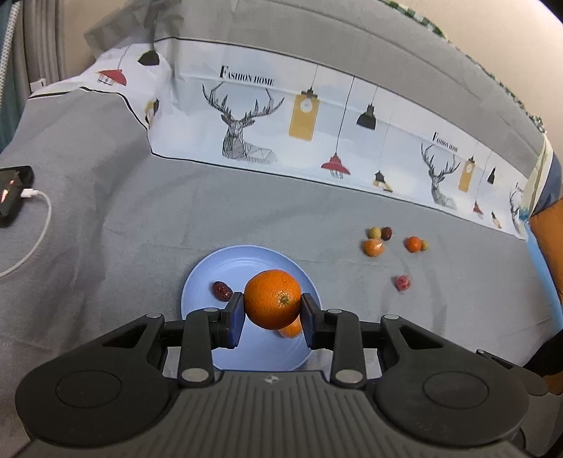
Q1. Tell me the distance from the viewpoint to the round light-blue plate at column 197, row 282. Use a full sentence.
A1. Seen from the camera, the round light-blue plate at column 197, row 282 lies at a depth of 35.1 cm.

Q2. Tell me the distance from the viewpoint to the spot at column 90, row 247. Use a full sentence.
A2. Seen from the camera, the spot at column 90, row 247 lies at a depth of 28.3 cm.

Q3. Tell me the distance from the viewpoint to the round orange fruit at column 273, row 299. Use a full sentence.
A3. Seen from the camera, the round orange fruit at column 273, row 299 lies at a depth of 13.7 cm.

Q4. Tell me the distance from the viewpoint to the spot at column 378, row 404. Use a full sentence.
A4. Seen from the camera, the spot at column 378, row 404 lies at a depth of 4.8 cm.

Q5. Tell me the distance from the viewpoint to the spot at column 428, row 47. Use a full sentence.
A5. Seen from the camera, the spot at column 428, row 47 lies at a depth of 47.8 cm.

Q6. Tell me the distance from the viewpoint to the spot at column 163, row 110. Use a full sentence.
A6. Seen from the camera, the spot at column 163, row 110 lies at a depth of 49.5 cm.

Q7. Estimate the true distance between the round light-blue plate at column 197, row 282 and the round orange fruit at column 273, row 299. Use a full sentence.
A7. The round orange fruit at column 273, row 299 lies at a distance from the round light-blue plate at column 197, row 282 of about 24.1 cm.

